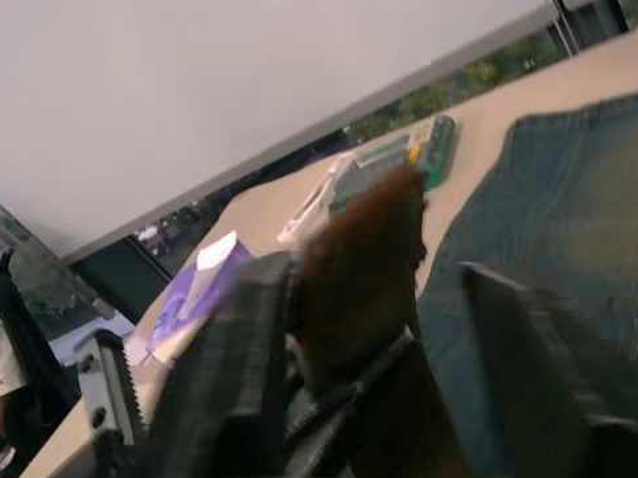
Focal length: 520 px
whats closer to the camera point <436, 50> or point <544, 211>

Point <544, 211>.

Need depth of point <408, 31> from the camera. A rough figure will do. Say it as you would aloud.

Six hundred ninety-three millimetres.

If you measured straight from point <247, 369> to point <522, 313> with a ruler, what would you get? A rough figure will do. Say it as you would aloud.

Forty-three millimetres.

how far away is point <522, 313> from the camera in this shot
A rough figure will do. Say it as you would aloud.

Eighty-one millimetres.

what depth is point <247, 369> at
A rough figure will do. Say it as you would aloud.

Sixty-nine millimetres.

